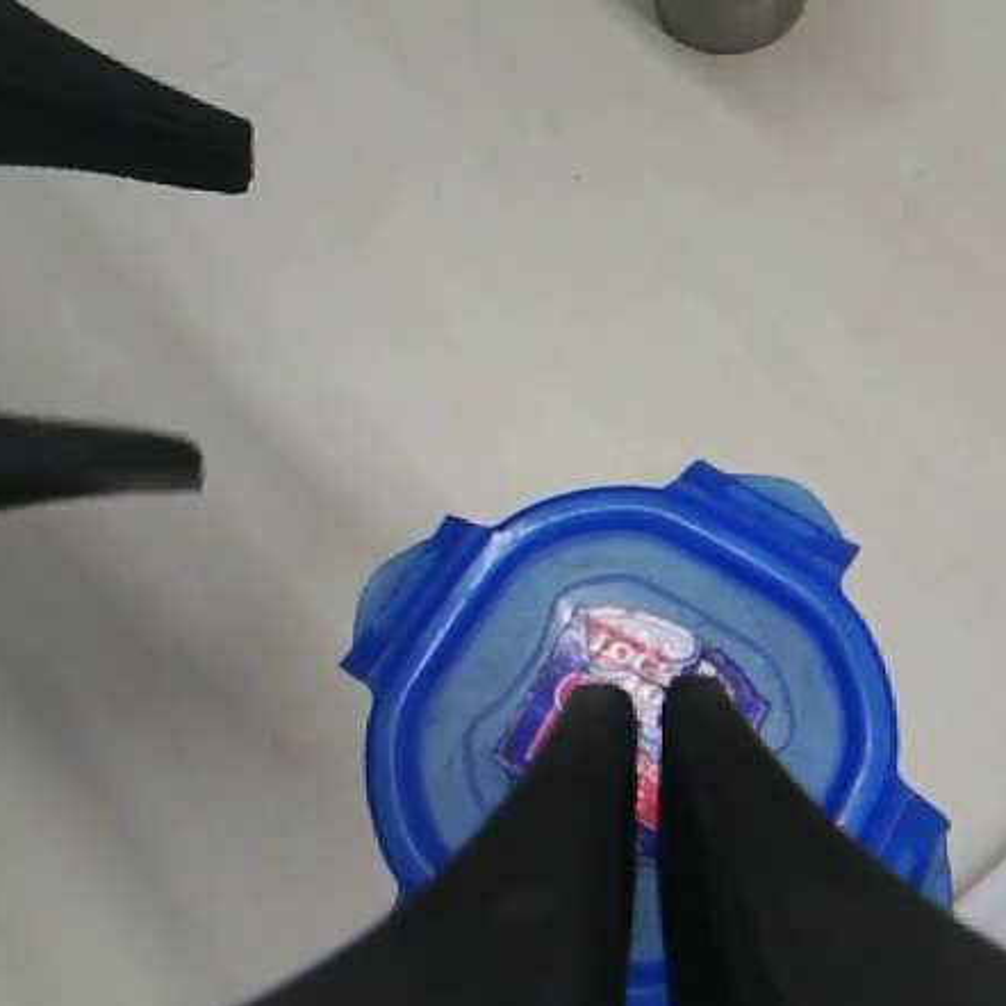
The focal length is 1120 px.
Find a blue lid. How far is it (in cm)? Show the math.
Position in the image: (631, 586)
Edges: (351, 672), (888, 684)
Size in the image = sqrt((888 - 351)**2 + (684 - 672)**2) = 537 px
Real size ~ 9.2 cm
Distance = focal length * real size / size in the image = 1120 * 9.2 / 537 = 19.2 cm
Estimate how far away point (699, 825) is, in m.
0.09
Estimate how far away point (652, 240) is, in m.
0.43
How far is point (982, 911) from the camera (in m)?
0.33
